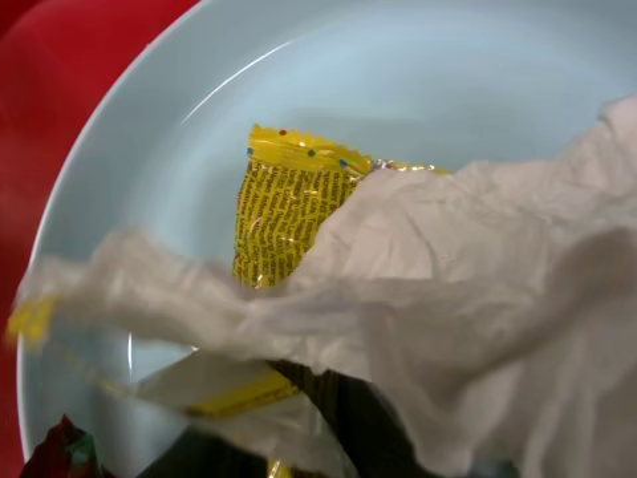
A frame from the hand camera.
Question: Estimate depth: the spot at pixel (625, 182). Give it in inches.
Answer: 3.9 inches.

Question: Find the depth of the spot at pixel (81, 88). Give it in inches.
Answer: 4.8 inches.

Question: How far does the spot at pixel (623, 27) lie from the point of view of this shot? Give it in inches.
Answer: 4.1 inches.

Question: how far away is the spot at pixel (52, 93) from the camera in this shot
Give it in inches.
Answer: 4.8 inches.

